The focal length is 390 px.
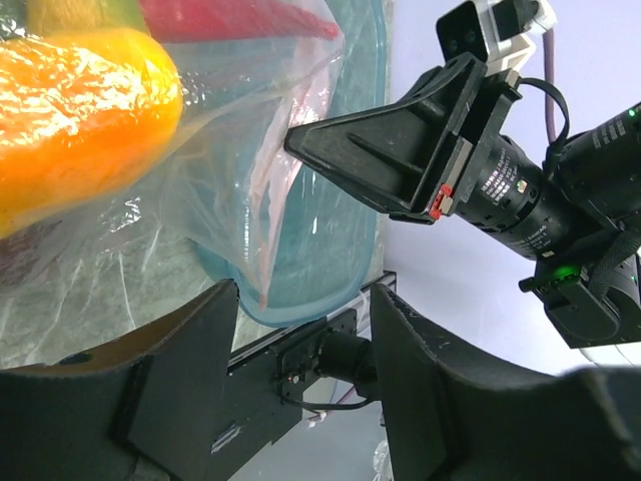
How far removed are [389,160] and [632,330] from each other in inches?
7.96

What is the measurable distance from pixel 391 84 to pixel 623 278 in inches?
22.94

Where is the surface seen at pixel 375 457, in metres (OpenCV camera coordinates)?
(0.106, 0.407, 0.739)

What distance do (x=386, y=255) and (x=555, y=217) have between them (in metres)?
0.556

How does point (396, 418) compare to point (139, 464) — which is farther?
point (396, 418)

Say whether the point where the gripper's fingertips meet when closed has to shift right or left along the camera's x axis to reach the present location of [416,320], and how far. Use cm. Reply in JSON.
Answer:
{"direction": "right", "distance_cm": 3.2}

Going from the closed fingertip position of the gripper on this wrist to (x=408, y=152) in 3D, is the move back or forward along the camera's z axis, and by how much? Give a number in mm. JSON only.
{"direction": "forward", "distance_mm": 71}

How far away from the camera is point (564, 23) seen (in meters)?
0.588

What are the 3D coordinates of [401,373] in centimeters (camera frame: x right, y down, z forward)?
(2.0, 3.1, 9.4)

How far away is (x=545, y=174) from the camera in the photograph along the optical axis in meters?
0.247

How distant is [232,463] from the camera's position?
414 millimetres

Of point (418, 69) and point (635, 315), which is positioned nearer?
point (635, 315)

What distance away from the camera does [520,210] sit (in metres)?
0.246

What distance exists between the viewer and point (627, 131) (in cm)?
20.8

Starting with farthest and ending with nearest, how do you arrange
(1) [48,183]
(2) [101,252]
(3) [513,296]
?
(3) [513,296] > (2) [101,252] > (1) [48,183]

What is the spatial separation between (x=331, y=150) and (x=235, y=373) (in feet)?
0.942

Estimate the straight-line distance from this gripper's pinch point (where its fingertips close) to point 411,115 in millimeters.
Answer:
127

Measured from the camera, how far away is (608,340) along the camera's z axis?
0.268 m

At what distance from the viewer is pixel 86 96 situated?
5.40 inches

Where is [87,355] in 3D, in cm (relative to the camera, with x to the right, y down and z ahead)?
(-4.6, 2.2, 7.8)

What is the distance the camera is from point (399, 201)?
21.9cm

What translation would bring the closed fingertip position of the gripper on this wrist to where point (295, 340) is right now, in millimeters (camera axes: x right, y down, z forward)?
(-23, 105, 345)

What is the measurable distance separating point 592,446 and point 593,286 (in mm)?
260

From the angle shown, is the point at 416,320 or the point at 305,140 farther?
the point at 305,140

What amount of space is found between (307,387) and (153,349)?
18.53 inches

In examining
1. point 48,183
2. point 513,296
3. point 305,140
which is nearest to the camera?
point 48,183

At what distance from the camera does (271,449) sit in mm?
478
